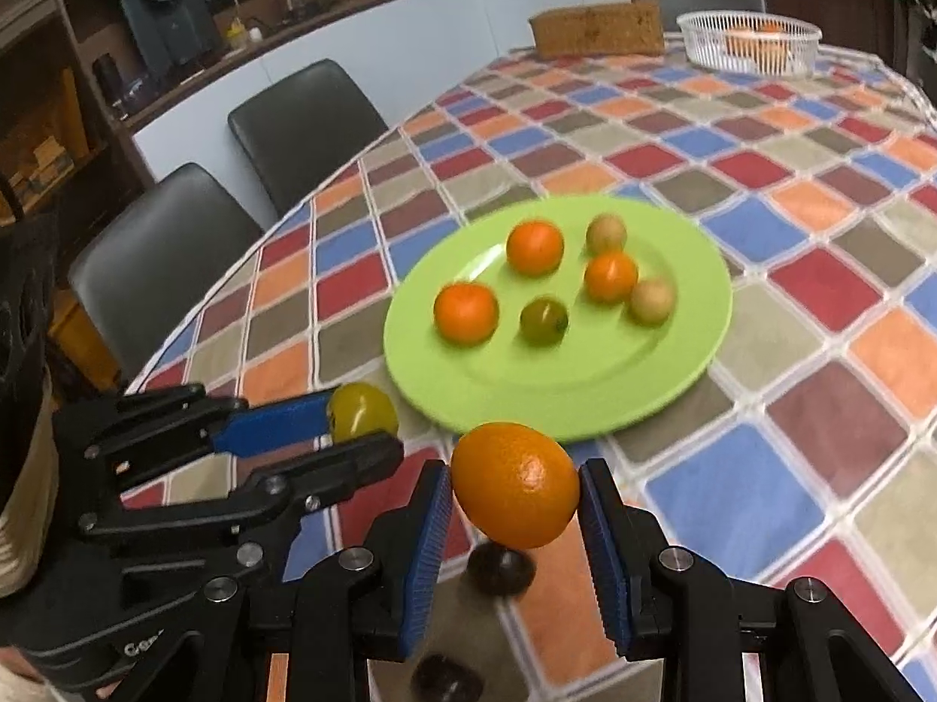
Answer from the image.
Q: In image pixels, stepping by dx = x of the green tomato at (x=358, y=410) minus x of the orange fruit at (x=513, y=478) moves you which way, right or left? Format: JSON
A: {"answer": "left"}
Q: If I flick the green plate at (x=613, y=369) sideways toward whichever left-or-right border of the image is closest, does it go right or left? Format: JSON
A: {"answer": "right"}
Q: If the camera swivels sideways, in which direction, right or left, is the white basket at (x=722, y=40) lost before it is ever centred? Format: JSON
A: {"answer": "left"}
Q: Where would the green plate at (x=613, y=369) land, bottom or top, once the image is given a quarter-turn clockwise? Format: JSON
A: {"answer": "bottom"}
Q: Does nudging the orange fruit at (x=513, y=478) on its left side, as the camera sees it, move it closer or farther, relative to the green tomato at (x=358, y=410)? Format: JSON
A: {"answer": "farther"}
